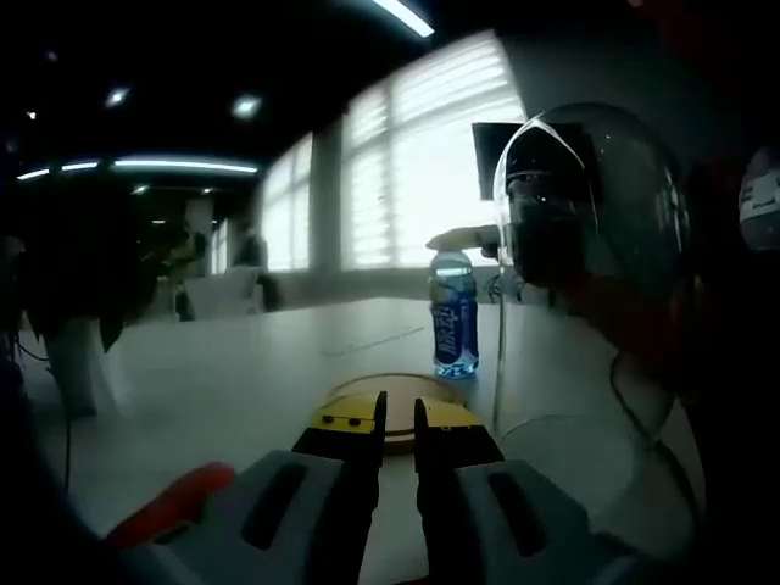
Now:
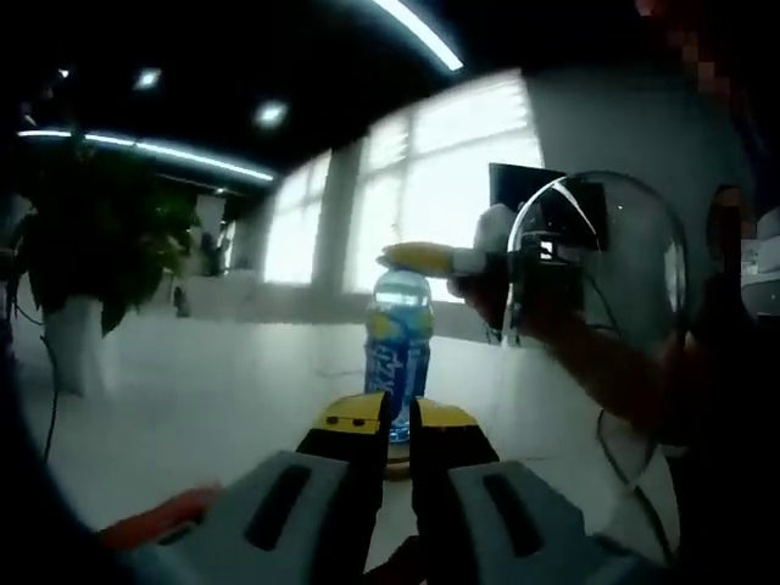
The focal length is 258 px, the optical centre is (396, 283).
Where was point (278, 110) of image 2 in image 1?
[252, 102]
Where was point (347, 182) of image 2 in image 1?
[332, 162]
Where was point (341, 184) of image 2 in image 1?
[326, 165]
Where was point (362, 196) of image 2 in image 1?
[348, 174]
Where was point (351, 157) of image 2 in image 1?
[333, 137]
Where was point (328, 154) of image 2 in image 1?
[309, 137]
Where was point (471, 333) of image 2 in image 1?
hidden
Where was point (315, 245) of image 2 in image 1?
[308, 229]
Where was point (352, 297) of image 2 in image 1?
[350, 275]
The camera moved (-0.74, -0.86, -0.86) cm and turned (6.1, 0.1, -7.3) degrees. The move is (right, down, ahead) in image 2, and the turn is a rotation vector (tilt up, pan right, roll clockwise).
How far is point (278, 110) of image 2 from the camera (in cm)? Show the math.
In image 1: (252, 102)
Lens distortion: too large to triangulate
Estimated depth: about 244.5 cm
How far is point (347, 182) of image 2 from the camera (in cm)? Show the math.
In image 1: (332, 162)
Lens distortion: too large to triangulate
Estimated depth: about 279.3 cm
